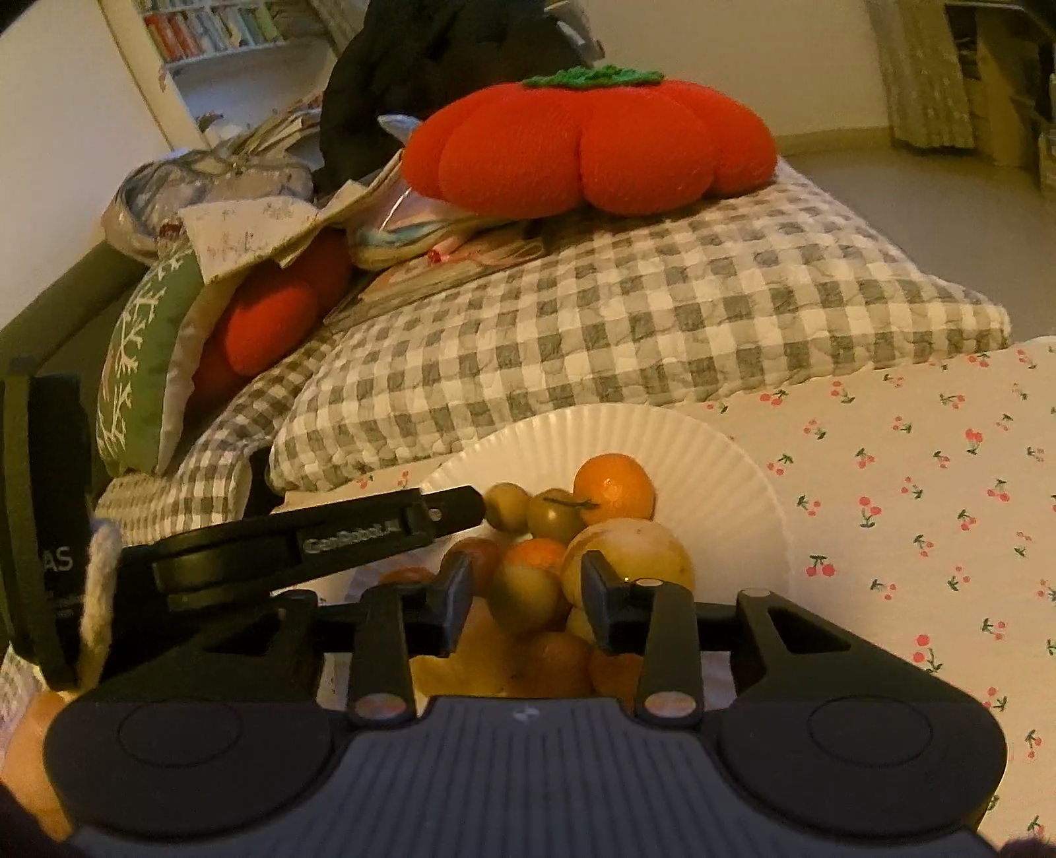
Estimate how far from the lens the green fruit near (555,517) is. Report lengths in cm. Just the number.
Answer: 22.3
The yellowish fruit near (639,549) — depth? Report lengths in cm. Just the number.
Answer: 17.1
How far from the yellowish fruit near (639,549) is the yellow-green fruit near (526,600)? Report lengths in cm. Just the number.
Answer: 4.6
Is the yellow-green fruit near (526,600)'s width bigger than 4 centimetres? (yes/no)
Answer: no
